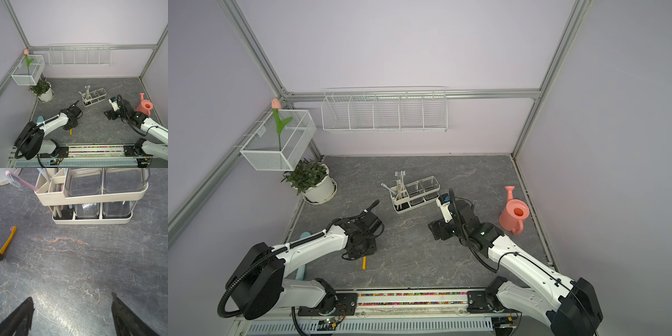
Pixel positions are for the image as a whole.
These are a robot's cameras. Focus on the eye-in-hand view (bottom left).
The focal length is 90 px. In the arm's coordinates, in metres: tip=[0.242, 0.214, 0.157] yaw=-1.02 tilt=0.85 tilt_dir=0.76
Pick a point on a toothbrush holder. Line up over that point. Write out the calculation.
Toothbrush holder: pixel (91, 199)
Where the gripper would land: (86, 294)
Gap right in the picture: about 0.028 m
Gap up in the picture: about 0.178 m
Picture right, in the arm's axes = (cos(yaw), sin(yaw)) = (cos(-1.02), sin(-1.02)) = (0.523, -0.852)
Picture up, in the arm's axes = (-sin(yaw), cos(yaw)) = (0.852, 0.523)
Move = gap right * picture right + gap up * picture up = 0.028 * (0.523, -0.852) + 0.178 * (0.852, 0.523) = (0.166, 0.069) m
New position = tip + move = (0.242, 0.214) + (0.166, 0.069) = (0.408, 0.283) m
Distance to move = sqrt(0.166^2 + 0.069^2) = 0.180 m
Lined up before the move (within 0.02 m)? 0.180 >= 0.02, so no
